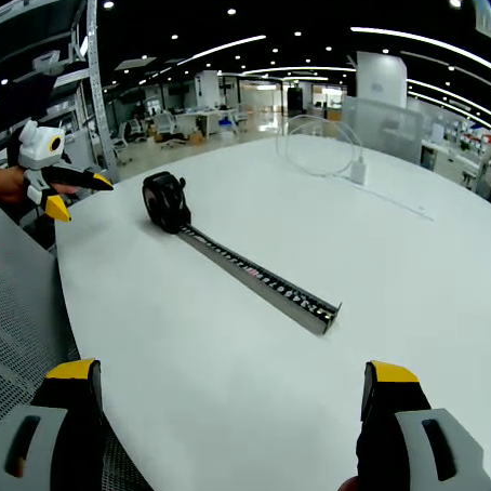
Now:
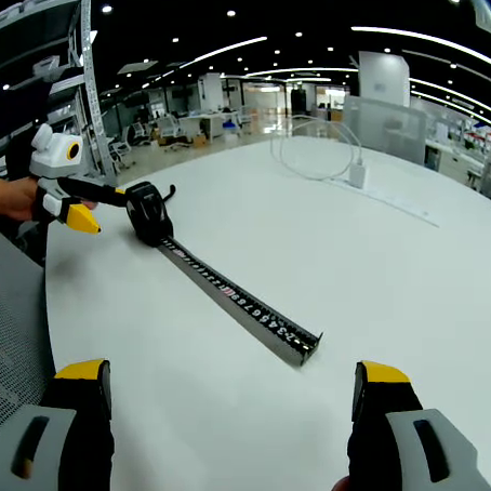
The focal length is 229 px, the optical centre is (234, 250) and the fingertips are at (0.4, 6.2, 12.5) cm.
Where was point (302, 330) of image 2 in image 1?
[323, 302]
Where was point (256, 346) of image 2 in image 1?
[280, 318]
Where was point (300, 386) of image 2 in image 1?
[317, 357]
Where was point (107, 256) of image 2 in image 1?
[124, 242]
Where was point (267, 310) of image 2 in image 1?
[290, 287]
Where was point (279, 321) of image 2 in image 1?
[301, 295]
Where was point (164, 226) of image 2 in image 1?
[183, 214]
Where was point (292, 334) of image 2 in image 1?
[314, 306]
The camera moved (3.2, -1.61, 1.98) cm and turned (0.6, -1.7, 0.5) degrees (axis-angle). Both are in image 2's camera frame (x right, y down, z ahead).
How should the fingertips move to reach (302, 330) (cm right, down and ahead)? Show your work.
In image 1: (323, 302)
Lens distortion: small
Corrected for the turn = (323, 302) rotated by (-0.6, 1.7, -0.5) degrees = (332, 304)
Parallax in x = 332 − 302 = 30 px
Pixels from centre = 332 − 234 = 98 px
Depth = (focal length × move right − pixels from centre × move ahead) / parallax = (229 × 3.2 − 98 × 1.98) / 30 = (732.8 − 194.04) / 30 = 538.76 / 30 = 18.0 cm
Right of the camera ≈ 5.8 cm
Down from the camera ≈ 6.8 cm
Offset = (right, down, depth) − fingertips = (5.8, 6.8, 18.0) − (0.4, 6.2, 12.5) = (5.4, 0.6, 5.5) cm
If I closed now, would that point be between the fingertips? no
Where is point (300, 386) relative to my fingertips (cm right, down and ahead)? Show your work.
In image 1: (317, 357)
Lens distortion: too large to triangulate
Depth by eye ≈ 14.6 cm
Right of the camera ≈ 5.0 cm
Down from the camera ≈ 10.3 cm
Offset = (right, down, depth) − fingertips = (5.0, 10.3, 14.6) − (0.4, 6.2, 12.5) = (4.6, 4.1, 2.1) cm
If I closed now, would that point be between the fingertips? no
